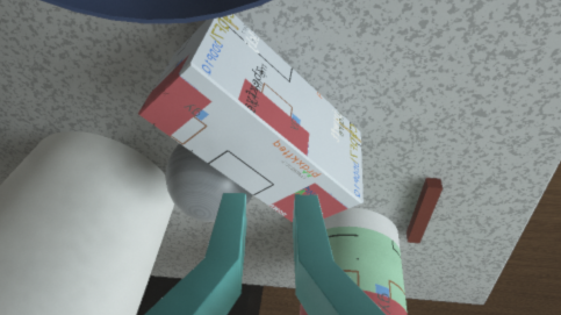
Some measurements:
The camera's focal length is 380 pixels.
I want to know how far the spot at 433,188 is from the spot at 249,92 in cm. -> 13.7
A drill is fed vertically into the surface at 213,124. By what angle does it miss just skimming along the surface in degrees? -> 90
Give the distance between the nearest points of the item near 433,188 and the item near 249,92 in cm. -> 5.5
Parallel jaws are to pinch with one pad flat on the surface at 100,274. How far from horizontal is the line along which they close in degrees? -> 2
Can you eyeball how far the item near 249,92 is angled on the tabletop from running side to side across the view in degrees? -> 45
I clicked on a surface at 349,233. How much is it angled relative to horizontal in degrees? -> 90
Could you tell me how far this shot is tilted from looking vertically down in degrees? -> 48
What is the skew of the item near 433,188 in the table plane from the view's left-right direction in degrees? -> 89
